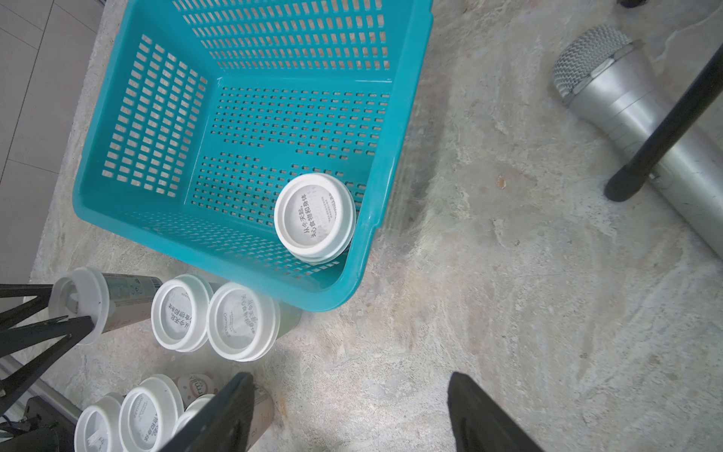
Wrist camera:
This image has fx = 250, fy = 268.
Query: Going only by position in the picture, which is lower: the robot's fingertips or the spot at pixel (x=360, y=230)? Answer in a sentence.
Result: In the picture, the robot's fingertips appear lower than the spot at pixel (x=360, y=230).
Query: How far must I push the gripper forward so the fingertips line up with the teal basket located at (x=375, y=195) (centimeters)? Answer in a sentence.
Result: Ignoring sideways offset, the teal basket located at (x=375, y=195) is ahead of the fingertips along the tool axis by 9.9 centimeters.
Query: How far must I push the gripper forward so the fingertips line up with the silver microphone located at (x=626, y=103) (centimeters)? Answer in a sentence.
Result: Ignoring sideways offset, the silver microphone located at (x=626, y=103) is ahead of the fingertips along the tool axis by 14.6 centimeters.
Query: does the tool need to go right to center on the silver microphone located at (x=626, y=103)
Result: Yes.
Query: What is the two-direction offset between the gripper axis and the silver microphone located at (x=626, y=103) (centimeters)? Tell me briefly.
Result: The gripper should go 19.9 centimeters right and 8.8 centimeters up.
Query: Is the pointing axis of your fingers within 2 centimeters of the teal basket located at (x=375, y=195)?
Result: No.
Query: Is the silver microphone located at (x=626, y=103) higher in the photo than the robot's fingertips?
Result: Yes.
